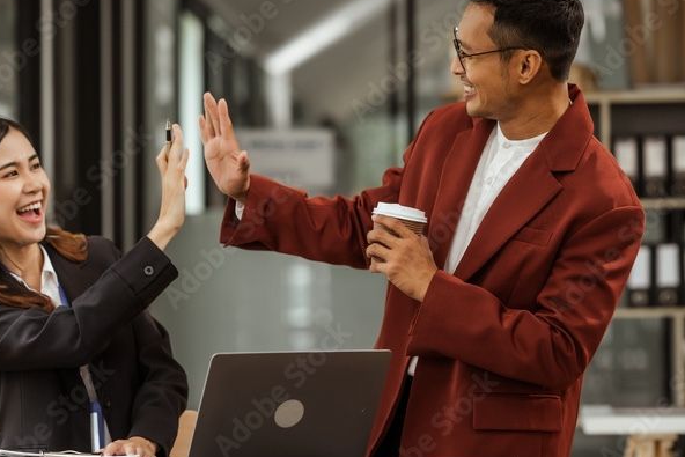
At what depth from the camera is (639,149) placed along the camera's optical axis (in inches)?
385

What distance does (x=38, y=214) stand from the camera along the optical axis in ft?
16.4

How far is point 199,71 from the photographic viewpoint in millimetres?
11480

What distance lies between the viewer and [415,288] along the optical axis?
4351 mm

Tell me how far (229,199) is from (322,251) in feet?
0.62

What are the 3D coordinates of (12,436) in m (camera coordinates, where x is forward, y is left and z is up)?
(4.85, 0.57, -0.36)

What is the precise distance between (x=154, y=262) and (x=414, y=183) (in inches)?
21.3

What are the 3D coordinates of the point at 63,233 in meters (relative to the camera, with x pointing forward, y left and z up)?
(5.25, 0.52, -0.01)

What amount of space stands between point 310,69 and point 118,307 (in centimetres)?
682

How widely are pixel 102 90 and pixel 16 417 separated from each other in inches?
257

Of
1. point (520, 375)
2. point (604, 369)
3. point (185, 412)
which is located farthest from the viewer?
point (604, 369)

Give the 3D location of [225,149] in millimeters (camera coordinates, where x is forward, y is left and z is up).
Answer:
(4845, 201, 135)

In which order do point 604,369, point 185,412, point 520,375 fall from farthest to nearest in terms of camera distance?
point 604,369, point 185,412, point 520,375

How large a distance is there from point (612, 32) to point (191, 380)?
2.20m

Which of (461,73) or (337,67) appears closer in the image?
(461,73)

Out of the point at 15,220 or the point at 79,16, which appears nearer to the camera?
the point at 15,220

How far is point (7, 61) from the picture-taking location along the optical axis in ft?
32.2

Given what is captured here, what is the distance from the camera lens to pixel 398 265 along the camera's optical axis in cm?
437

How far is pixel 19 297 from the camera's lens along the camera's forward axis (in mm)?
4870

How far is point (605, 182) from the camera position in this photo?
4533mm

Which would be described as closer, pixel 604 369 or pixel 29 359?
pixel 29 359

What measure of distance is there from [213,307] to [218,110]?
21.4 ft

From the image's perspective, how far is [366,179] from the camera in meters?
11.4
